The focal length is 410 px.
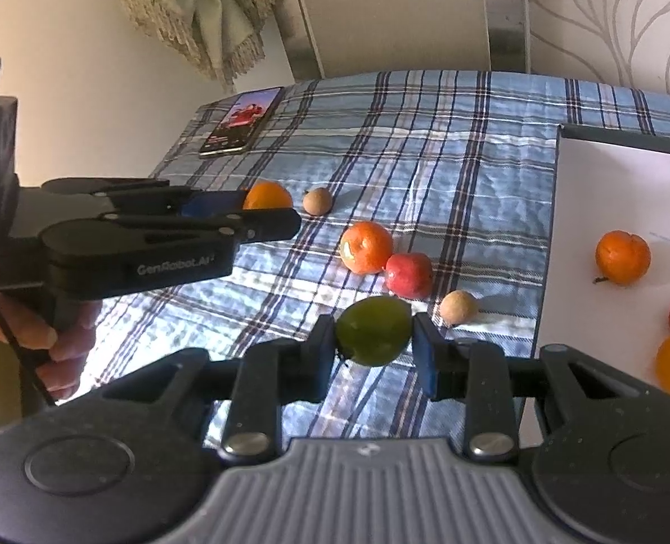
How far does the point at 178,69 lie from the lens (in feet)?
1.91

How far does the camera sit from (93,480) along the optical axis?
0.05 meters

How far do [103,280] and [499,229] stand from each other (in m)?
0.28

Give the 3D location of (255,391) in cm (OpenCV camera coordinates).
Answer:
(-1.5, 2.3, 7.5)

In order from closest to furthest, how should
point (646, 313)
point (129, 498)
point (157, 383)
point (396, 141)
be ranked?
point (129, 498) < point (157, 383) < point (646, 313) < point (396, 141)

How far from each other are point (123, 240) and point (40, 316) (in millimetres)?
63

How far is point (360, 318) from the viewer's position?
13.6cm

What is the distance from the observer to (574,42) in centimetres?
46.7

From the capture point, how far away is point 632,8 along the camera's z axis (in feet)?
1.25

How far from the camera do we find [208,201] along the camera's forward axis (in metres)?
0.24

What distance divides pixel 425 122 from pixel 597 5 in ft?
1.08

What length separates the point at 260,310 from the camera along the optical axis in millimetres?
318

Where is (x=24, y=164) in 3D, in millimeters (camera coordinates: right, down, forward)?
(-423, -126, 434)

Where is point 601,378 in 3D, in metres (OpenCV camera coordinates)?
(0.053, 0.024, 0.071)

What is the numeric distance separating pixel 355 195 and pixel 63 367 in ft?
0.93

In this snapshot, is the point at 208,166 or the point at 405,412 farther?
the point at 208,166

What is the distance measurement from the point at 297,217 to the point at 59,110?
46.4cm

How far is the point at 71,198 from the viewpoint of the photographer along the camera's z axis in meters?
0.18

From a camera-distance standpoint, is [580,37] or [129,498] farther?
[580,37]

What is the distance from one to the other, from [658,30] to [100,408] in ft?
2.26

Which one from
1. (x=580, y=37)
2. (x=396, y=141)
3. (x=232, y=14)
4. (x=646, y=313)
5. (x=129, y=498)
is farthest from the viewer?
(x=232, y=14)

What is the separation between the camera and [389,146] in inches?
16.52

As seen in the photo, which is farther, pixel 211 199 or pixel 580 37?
pixel 580 37
